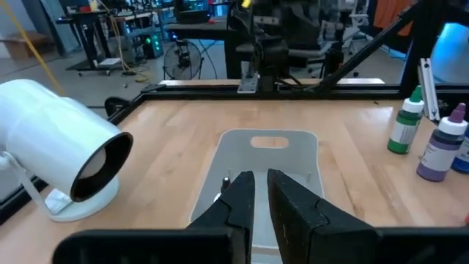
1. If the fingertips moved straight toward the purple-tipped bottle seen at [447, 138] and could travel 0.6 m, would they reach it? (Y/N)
Y
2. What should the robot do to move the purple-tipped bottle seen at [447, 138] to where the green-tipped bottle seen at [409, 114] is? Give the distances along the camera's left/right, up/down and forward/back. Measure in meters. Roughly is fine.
Left by 0.01 m, up by 0.04 m, forward by 0.06 m
